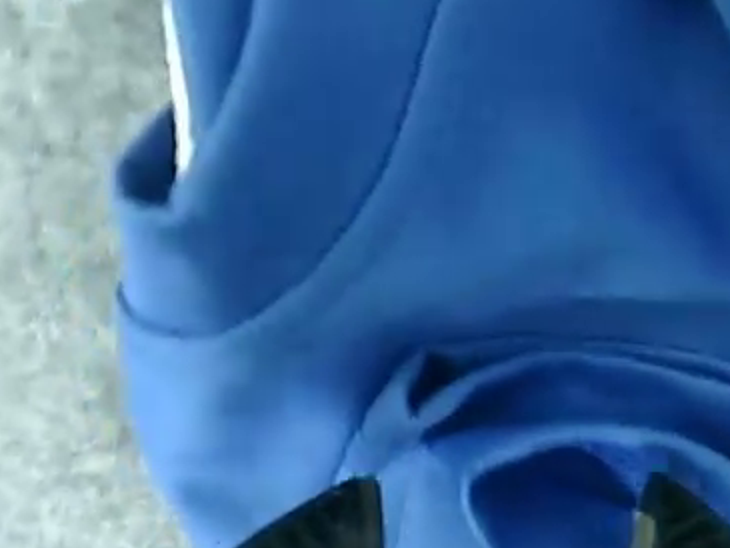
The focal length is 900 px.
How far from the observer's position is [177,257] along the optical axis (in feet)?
0.32

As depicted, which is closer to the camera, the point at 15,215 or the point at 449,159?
the point at 449,159

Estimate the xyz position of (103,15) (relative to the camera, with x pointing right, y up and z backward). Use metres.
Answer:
(-0.034, 0.034, -0.127)

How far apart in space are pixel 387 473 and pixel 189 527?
3.1 centimetres

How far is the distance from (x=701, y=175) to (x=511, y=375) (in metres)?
0.04

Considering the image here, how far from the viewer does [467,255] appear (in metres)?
0.11

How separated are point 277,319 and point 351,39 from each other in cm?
3.3

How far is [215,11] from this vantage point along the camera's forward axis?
88 millimetres

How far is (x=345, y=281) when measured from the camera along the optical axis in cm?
10.5

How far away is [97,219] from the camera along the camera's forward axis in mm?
139

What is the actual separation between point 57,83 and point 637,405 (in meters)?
0.10

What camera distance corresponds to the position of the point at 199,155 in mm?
91

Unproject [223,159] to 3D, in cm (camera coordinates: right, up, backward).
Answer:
(-1.4, 1.1, -9.2)

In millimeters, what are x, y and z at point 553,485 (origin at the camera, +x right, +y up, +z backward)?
(29, -32, -135)

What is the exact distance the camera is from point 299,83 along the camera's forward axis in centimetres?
9.2

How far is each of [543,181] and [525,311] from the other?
2.1cm

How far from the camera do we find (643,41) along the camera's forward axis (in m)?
0.11

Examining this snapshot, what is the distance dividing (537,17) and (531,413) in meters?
0.06

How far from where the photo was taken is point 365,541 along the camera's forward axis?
0.388ft

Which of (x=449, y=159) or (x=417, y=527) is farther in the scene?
(x=417, y=527)
